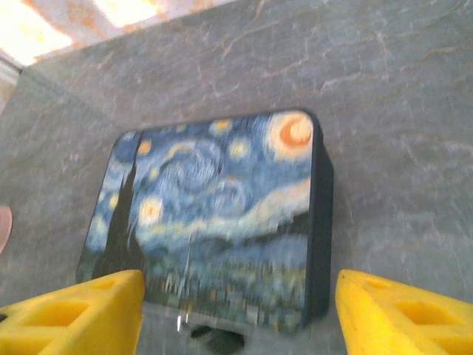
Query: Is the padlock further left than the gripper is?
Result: yes
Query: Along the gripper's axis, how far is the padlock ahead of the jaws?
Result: about 6.0 cm
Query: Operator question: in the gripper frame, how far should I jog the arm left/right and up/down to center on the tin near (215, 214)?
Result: left by 1.5 cm; down by 2.7 cm
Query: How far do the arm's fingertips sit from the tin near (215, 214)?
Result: about 8.6 cm
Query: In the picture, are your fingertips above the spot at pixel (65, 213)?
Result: no
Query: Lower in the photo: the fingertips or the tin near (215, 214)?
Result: the fingertips
